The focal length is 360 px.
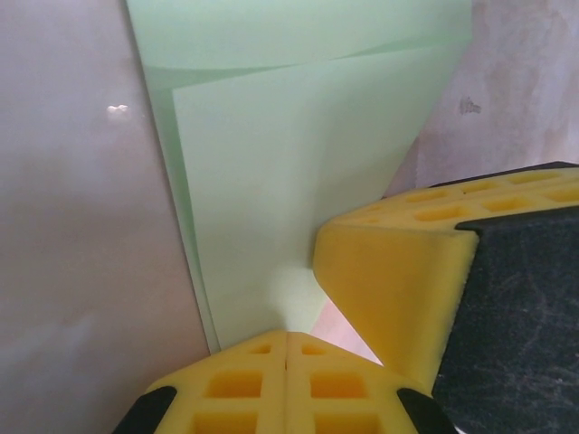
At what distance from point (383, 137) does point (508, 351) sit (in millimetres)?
61

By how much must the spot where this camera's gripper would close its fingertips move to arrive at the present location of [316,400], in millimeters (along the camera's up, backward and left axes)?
(4, 34, -5)

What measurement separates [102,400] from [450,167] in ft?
0.40

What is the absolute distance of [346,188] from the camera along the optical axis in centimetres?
9.5

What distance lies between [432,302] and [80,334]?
0.208 feet

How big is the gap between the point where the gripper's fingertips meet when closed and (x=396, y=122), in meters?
0.07

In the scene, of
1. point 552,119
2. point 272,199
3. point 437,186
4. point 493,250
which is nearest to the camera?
point 493,250

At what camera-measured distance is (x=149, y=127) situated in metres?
0.06

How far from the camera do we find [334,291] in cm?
8.7

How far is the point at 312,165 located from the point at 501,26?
0.09 metres

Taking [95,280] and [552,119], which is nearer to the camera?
[95,280]

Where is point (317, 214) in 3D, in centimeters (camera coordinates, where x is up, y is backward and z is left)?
(0.1, -9.1, -0.9)

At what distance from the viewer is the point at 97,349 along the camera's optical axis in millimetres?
67

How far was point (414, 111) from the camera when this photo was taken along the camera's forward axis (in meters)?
0.10

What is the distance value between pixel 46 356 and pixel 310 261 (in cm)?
6.0

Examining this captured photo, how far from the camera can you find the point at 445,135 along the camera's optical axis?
0.383ft

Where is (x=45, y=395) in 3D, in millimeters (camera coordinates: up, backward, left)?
(-32, -63, 43)

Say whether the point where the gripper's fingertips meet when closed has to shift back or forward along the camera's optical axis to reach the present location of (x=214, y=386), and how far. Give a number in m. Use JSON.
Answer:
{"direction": "back", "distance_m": 0.024}

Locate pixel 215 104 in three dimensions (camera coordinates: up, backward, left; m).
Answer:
(0.022, -0.069, 0.013)

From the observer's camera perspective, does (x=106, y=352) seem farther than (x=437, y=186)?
No

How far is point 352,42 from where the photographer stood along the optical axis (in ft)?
0.28

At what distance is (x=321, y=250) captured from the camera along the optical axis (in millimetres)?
90

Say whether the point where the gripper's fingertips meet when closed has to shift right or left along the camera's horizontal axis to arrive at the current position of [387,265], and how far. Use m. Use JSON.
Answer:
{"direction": "right", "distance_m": 0.020}

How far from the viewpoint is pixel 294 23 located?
74mm

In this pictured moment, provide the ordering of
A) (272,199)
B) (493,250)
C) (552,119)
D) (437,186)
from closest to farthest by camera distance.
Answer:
(493,250), (272,199), (437,186), (552,119)

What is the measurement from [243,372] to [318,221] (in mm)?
41

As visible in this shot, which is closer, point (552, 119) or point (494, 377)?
point (494, 377)
